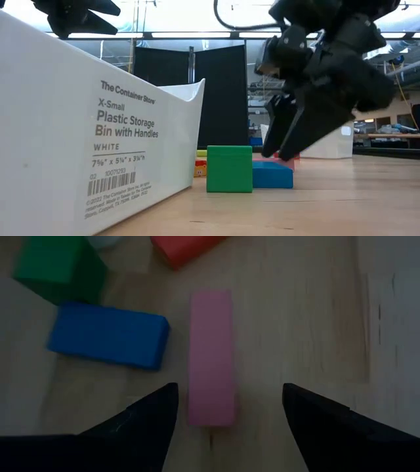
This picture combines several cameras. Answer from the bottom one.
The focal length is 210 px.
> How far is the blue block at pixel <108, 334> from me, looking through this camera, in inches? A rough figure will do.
About 4 in from the camera.
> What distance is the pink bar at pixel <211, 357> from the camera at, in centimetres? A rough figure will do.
Somewhere near 11 cm.
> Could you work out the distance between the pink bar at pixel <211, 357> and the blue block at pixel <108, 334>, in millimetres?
It comes to 57 mm.
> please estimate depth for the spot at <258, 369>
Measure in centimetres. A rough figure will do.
It's roughly 12 cm from the lens.
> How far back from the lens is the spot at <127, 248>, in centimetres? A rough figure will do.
The camera is 14 cm from the spot at <127, 248>.
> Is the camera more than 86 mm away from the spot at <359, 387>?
Yes
